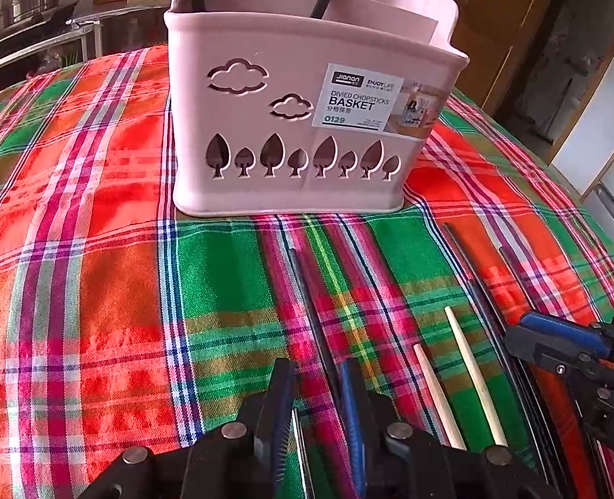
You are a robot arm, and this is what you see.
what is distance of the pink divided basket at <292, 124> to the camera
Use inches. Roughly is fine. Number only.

6

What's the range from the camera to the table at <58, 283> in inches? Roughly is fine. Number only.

5

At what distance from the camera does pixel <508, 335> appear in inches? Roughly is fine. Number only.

6

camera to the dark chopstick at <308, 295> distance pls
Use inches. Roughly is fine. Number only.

6

